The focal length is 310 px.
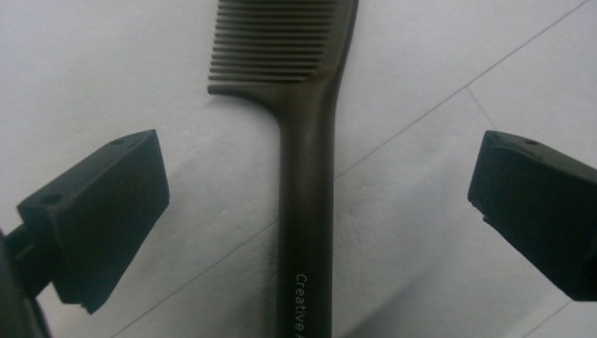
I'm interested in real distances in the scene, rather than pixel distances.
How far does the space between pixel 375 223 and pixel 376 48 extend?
0.219ft

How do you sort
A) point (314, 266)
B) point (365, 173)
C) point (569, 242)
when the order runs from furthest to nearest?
point (365, 173) → point (314, 266) → point (569, 242)

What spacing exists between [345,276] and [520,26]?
12.0cm

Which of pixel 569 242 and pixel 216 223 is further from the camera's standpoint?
pixel 216 223

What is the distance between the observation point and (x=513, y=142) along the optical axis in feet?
0.251

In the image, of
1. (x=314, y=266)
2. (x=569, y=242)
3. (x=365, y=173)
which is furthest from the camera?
(x=365, y=173)

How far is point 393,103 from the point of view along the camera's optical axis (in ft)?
0.384

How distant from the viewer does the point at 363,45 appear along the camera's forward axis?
4.59 inches

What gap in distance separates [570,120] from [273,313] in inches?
5.48

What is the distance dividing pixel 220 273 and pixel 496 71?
0.434ft

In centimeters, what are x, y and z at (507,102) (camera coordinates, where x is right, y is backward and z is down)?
(8.2, -11.9, -2.6)

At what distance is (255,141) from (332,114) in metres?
0.030

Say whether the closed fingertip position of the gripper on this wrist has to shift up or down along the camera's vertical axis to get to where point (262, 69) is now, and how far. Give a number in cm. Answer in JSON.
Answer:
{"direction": "up", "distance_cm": 3.0}

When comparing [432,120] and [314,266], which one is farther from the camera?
[432,120]

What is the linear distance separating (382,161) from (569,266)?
0.063 m

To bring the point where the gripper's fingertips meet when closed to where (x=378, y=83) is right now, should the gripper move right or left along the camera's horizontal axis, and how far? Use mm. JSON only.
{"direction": "right", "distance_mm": 26}

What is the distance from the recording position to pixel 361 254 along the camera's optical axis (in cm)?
11.7

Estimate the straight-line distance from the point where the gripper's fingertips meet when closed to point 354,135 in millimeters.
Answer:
20

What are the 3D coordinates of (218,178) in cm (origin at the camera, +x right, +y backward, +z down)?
(-3.0, -11.4, 0.3)

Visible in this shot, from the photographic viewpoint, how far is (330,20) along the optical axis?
0.106m

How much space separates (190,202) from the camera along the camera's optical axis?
11.3cm

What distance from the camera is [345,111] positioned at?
11.6 cm

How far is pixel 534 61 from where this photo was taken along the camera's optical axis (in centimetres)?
12.0

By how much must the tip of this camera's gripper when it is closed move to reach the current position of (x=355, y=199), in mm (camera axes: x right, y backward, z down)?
(17, -9, 16)

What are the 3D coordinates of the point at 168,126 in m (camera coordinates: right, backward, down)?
(-0.048, -0.113, -0.016)

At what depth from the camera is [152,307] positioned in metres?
0.113

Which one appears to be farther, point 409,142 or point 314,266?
point 409,142
